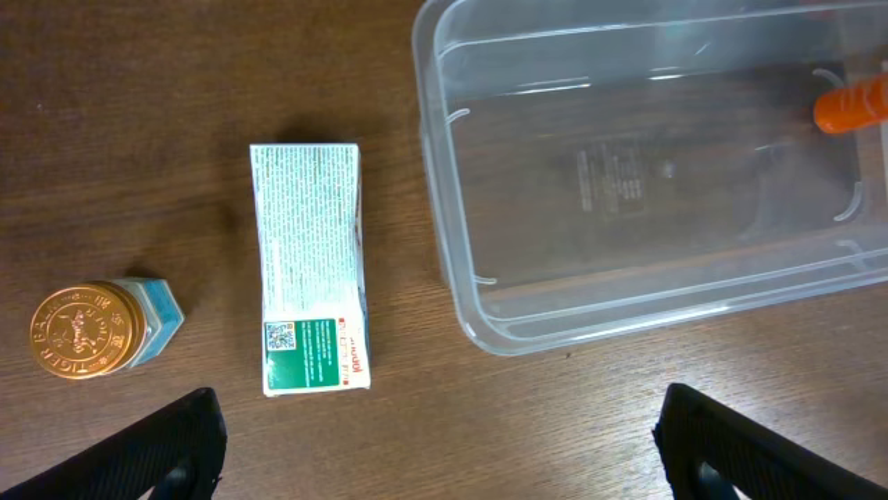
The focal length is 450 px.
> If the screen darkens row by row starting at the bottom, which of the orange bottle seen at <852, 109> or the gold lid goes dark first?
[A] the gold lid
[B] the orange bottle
[A] the gold lid
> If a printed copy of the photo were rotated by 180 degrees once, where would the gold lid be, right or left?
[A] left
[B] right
[B] right
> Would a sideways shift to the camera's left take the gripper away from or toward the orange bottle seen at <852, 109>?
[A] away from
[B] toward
[A] away from
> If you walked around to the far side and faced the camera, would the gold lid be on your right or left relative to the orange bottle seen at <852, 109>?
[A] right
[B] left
[A] right
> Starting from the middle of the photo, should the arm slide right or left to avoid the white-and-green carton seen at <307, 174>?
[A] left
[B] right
[B] right
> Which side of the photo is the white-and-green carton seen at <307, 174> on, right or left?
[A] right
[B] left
[B] left
